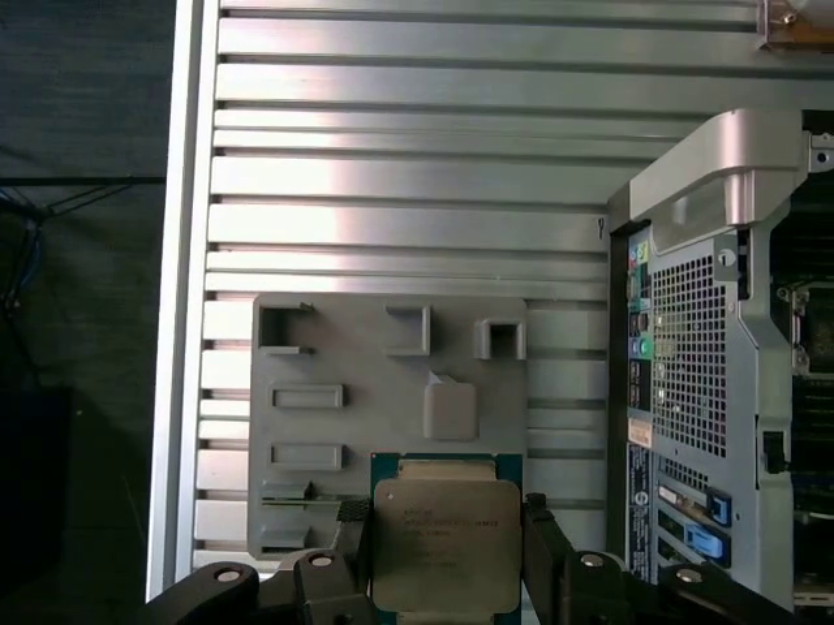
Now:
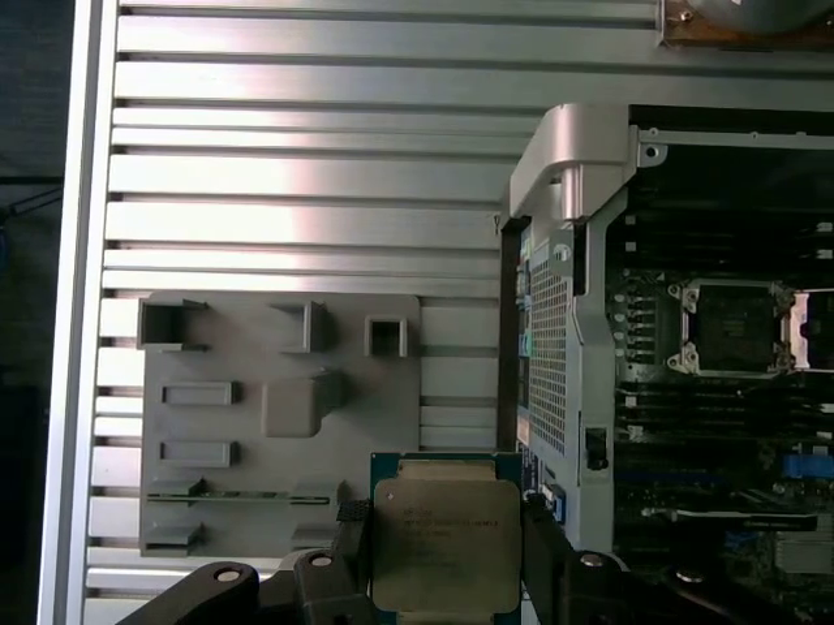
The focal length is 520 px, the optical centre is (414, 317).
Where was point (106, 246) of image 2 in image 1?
[208, 248]
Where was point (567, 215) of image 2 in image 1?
[733, 220]
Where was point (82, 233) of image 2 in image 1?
[186, 235]
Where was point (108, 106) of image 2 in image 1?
[210, 108]
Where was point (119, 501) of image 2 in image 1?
[225, 505]
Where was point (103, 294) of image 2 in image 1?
[206, 297]
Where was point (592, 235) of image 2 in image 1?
[755, 239]
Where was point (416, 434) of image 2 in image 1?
[524, 436]
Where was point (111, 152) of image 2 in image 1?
[213, 154]
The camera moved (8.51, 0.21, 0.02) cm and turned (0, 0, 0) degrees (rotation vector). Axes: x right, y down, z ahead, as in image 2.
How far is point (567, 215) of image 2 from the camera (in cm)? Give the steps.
Same point in image 1: (733, 220)
Lens distortion: small
Without the rotation = (733, 220) rotated by (0, 0, 0) degrees = (733, 220)
Shift in x = 733 - 567 = 166 px
Pixels from centre = 733 - 414 = 319 px
Depth = (focal length · move right - pixels from centre · move ahead) / shift = (520 · 8.51 - 319 · 0.02) / 166 = (4425.2 - 6.38) / 166 = 4418.82 / 166 = 26.6 cm
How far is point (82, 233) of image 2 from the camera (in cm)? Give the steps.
Same point in image 1: (186, 235)
Lens distortion: small
Without the rotation = (186, 235) rotated by (0, 0, 0) degrees = (186, 235)
Shift in x = 186 - 82 = 104 px
Pixels from centre = 186 - 414 = -228 px
Depth = (focal length · move right - pixels from centre · move ahead) / shift = (520 · 8.51 - (-228) · 0.02) / 104 = (4425.2 - (-4.56)) / 104 = 4429.76 / 104 = 42.6 cm
